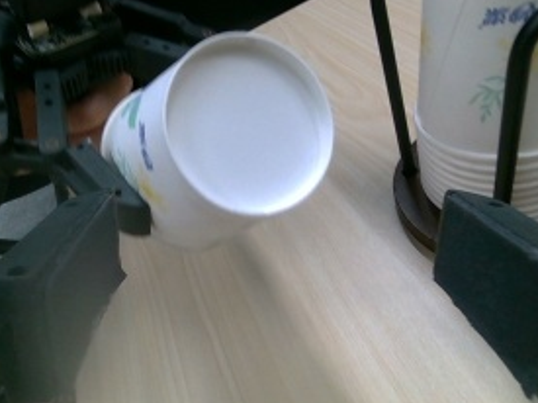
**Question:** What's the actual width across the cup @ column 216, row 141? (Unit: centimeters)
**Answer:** 6.9 cm

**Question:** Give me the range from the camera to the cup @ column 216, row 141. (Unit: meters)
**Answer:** 0.125 m

